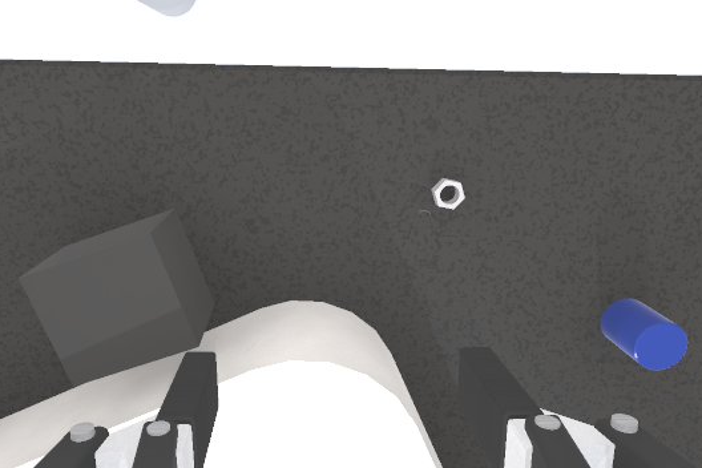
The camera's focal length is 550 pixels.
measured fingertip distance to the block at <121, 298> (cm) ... 7
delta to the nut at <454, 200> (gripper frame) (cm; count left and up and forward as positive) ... (-5, 4, 6)
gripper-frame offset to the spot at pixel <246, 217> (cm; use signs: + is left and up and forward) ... (3, 3, 6)
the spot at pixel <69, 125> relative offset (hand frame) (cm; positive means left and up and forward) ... (9, 6, 6)
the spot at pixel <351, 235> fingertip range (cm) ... 7
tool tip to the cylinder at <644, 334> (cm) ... 12
